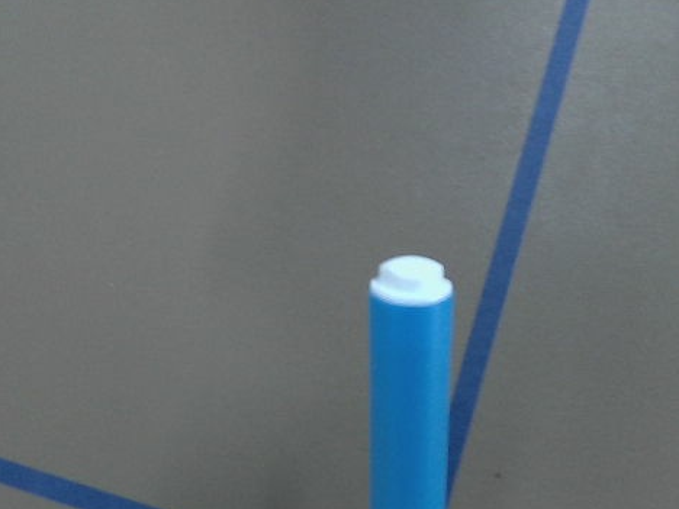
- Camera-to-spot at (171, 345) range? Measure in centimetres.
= 28.8
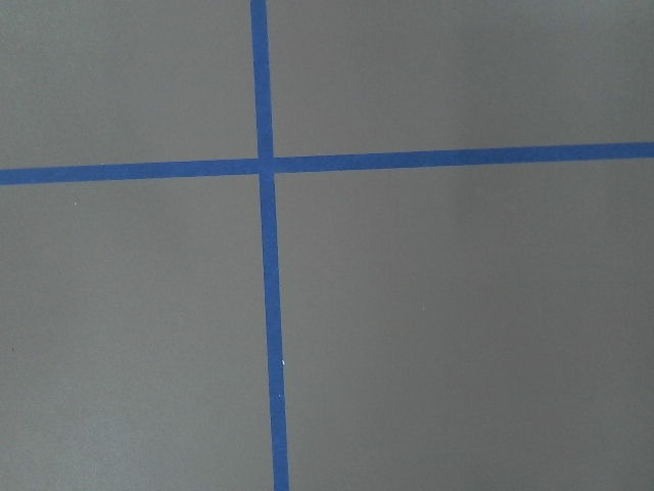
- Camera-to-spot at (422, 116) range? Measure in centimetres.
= 30.4
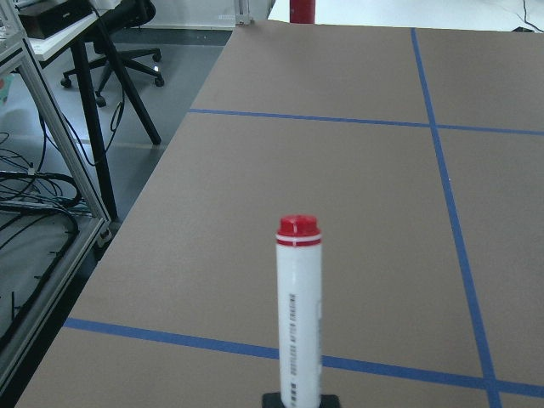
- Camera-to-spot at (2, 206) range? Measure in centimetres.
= 152.7
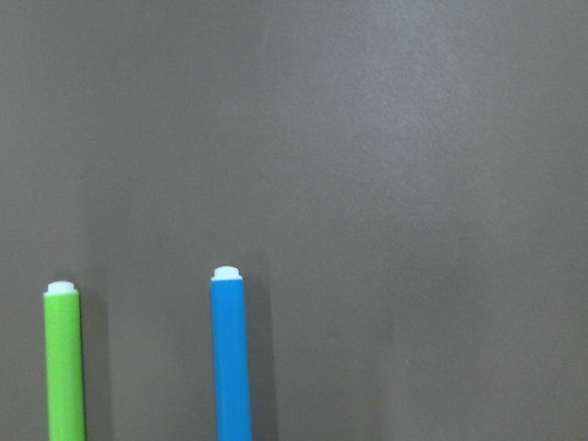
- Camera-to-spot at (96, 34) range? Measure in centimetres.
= 24.2
